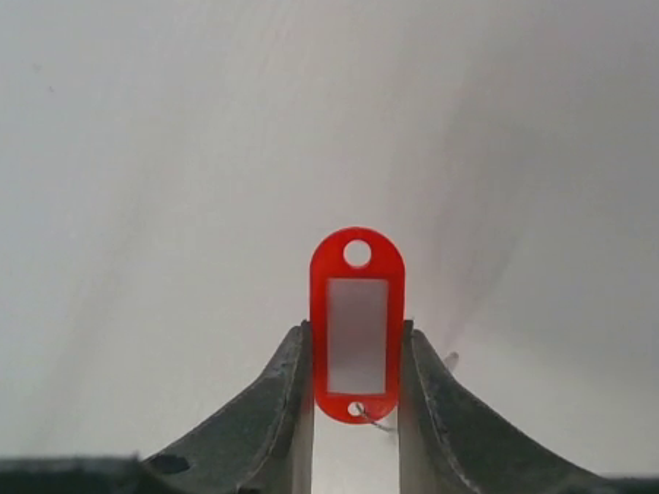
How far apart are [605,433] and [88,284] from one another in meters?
0.184

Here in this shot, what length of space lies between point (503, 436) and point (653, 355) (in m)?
0.123

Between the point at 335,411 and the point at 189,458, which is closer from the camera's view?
the point at 189,458

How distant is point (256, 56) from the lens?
220 millimetres

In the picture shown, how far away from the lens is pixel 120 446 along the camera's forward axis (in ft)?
0.750

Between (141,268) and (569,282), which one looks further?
(141,268)

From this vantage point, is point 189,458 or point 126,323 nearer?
point 189,458

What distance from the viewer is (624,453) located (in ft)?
0.605

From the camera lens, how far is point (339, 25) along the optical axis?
0.213 metres

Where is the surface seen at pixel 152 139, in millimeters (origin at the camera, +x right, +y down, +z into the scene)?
(-62, -38, 229)

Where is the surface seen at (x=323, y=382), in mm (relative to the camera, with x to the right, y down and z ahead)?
(-1, 32, 146)

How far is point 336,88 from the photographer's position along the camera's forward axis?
212mm

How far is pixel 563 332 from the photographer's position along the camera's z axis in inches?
7.50

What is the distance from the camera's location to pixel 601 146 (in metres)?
0.190

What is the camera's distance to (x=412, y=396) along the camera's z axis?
0.370ft

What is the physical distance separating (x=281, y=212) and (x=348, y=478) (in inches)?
3.61

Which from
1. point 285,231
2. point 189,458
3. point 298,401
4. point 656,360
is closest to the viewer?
point 189,458

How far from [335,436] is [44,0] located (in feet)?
0.628

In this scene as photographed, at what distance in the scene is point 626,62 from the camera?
0.189m

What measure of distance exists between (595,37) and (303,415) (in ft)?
0.501

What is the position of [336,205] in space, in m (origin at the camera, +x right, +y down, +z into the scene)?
(0.003, -0.014, 0.211)

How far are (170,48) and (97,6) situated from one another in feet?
0.112

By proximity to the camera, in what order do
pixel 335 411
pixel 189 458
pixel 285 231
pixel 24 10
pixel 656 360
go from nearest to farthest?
pixel 189 458 → pixel 335 411 → pixel 656 360 → pixel 285 231 → pixel 24 10
